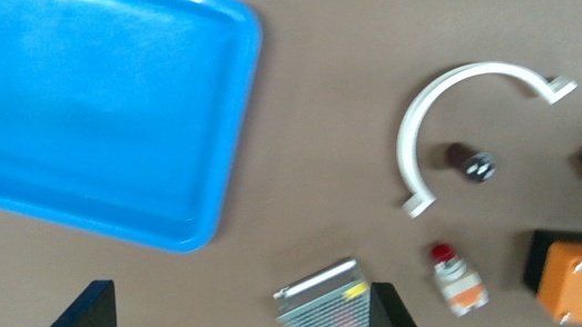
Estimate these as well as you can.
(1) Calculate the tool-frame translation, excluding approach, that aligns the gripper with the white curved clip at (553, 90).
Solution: The gripper should go 0.285m right and 0.090m up.
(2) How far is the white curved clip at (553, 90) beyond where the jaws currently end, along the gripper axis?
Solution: 0.260m or so.
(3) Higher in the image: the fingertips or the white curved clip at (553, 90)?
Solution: In the image, the white curved clip at (553, 90) appears higher than the fingertips.
